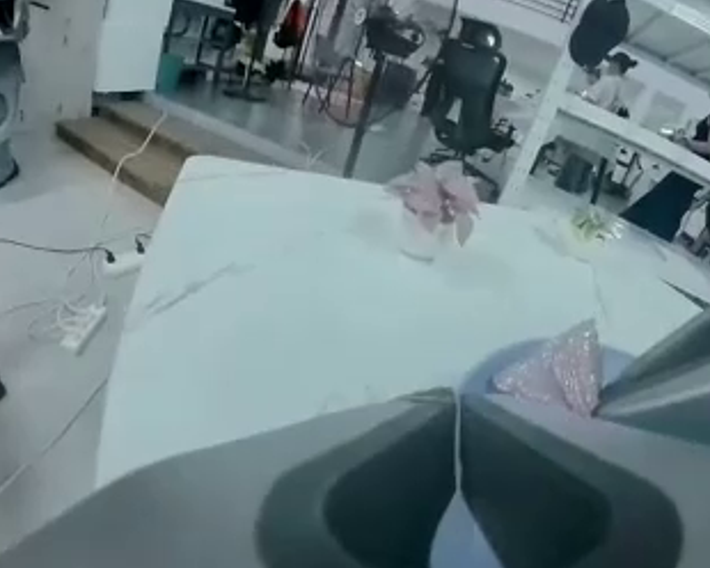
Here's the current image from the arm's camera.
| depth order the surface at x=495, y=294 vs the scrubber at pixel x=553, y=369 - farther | the surface at x=495, y=294 |
